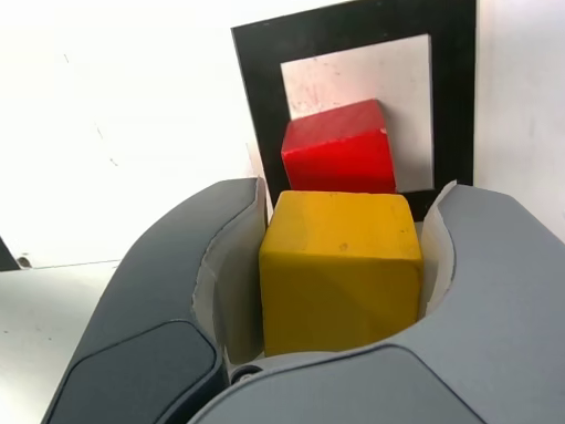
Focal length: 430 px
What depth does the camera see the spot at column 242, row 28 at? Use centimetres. 18.3 centimetres, roughly.
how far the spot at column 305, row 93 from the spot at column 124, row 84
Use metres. Roughly 0.085 metres in a straight line.
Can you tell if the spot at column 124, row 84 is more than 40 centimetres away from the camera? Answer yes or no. No
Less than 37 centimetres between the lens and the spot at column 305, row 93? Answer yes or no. Yes
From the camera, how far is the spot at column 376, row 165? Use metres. It's about 0.167 metres away.
